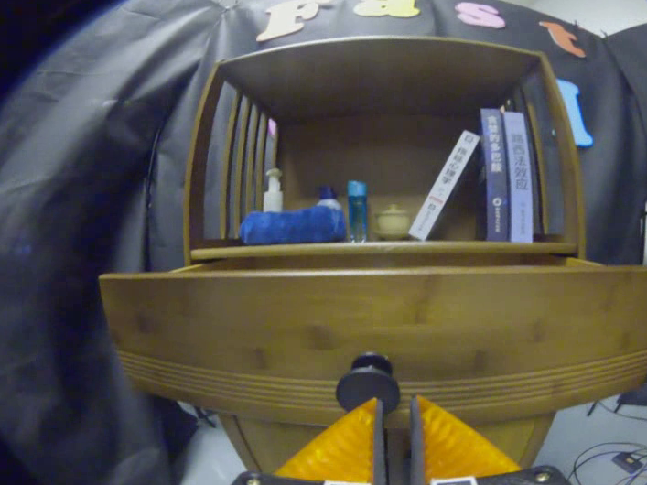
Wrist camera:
From the viewpoint of this photo, the blue cloth at (293,225) is 46.9 cm away.
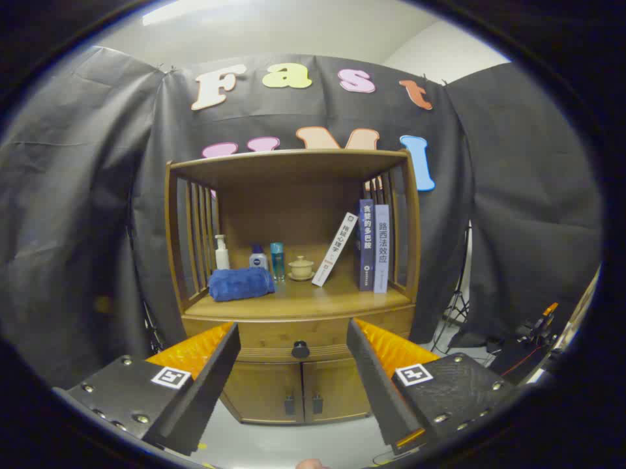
From the viewpoint of this photo, the slatted wooden hutch at (291,163) is 47.4 cm away.
